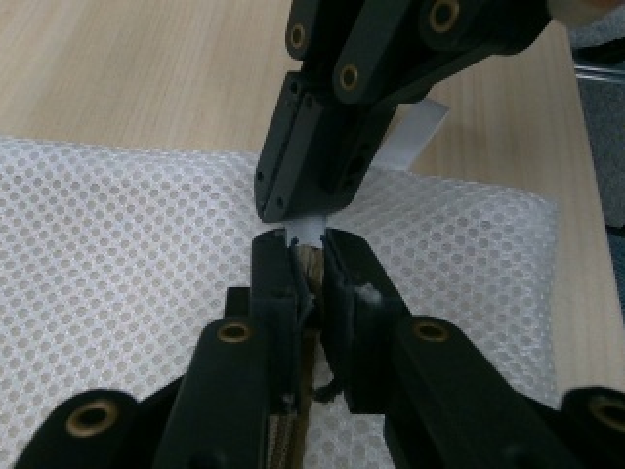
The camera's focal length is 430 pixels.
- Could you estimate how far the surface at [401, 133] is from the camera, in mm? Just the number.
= 138
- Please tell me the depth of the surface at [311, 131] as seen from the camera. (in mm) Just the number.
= 96
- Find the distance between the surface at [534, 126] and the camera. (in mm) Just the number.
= 156
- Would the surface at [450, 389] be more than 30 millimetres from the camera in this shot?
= Yes.
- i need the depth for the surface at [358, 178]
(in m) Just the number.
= 0.11
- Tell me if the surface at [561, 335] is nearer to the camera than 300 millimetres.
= Yes.
